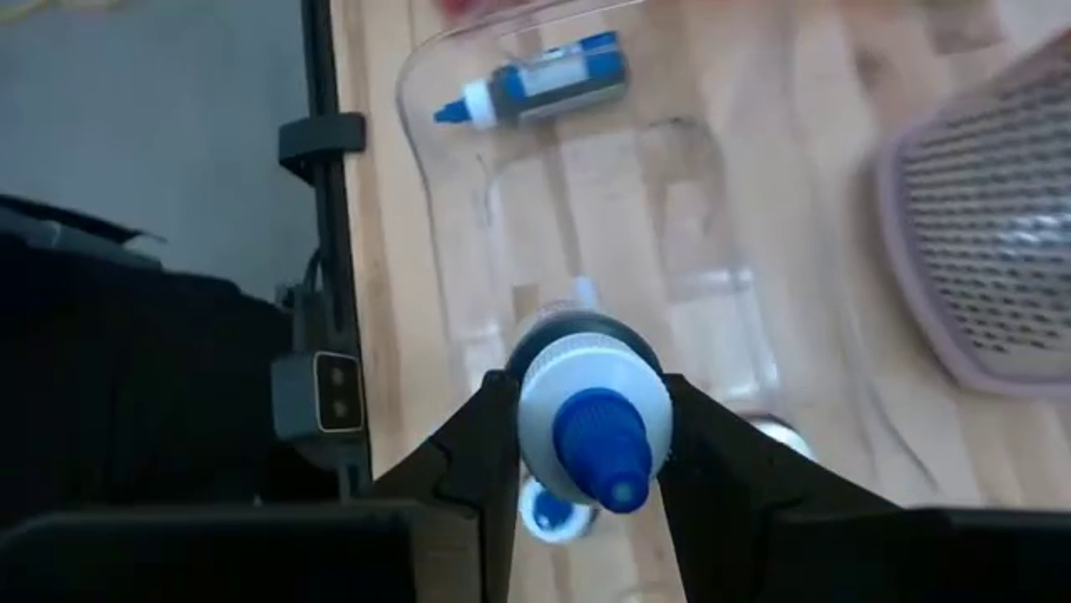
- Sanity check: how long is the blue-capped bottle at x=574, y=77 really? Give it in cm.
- 11.7 cm
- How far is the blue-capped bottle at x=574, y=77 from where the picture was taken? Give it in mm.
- 308 mm
